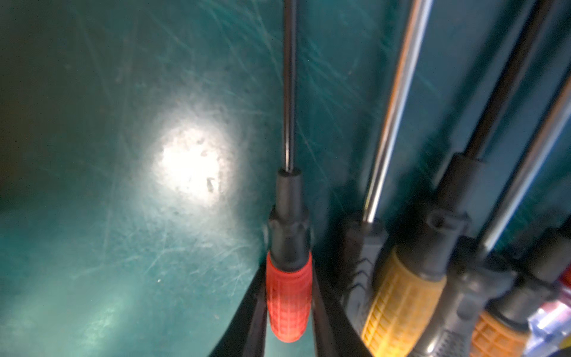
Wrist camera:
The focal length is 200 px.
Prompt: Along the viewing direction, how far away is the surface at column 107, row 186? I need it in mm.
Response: 71 millimeters

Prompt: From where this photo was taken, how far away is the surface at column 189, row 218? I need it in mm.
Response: 78 millimeters

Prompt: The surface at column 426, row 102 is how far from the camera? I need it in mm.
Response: 61 millimeters

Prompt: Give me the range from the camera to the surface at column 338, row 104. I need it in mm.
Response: 60 millimeters

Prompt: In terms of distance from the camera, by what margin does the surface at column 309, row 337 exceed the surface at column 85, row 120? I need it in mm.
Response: 57 millimeters

